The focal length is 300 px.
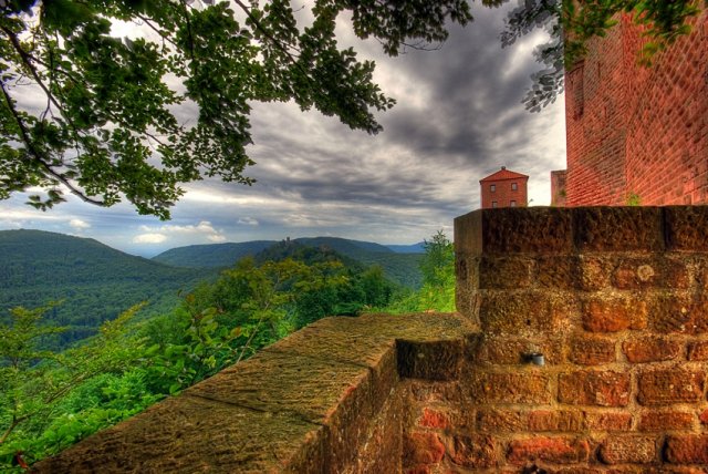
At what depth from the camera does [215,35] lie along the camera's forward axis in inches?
112

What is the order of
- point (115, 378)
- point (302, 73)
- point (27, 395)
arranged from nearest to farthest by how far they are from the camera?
point (302, 73)
point (27, 395)
point (115, 378)

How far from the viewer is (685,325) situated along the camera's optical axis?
1.41 meters

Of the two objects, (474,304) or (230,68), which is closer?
(474,304)

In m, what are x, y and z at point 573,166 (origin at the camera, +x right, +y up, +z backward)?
(6.42, 2.05, -8.66)

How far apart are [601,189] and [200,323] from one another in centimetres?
880

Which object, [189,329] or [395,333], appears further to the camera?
[189,329]

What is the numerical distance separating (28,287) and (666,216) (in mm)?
95478

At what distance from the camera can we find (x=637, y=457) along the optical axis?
1438 mm

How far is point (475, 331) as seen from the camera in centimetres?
150

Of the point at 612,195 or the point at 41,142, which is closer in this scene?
the point at 41,142

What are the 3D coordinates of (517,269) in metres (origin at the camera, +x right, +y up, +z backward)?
(0.80, -0.16, -1.46)

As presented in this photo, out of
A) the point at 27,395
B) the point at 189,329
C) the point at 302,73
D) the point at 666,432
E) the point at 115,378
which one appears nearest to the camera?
the point at 666,432

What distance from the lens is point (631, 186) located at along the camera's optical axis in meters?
5.53

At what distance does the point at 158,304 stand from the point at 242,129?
5635cm

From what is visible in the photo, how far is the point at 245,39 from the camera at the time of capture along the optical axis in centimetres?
286

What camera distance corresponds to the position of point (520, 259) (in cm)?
145

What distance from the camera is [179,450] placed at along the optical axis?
71cm

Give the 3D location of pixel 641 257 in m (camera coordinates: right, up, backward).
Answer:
(1.37, -0.10, -1.41)

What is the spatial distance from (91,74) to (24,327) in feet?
14.0

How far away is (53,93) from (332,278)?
14.6ft

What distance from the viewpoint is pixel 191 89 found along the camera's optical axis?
2.75 metres

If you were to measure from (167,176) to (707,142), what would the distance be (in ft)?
20.1
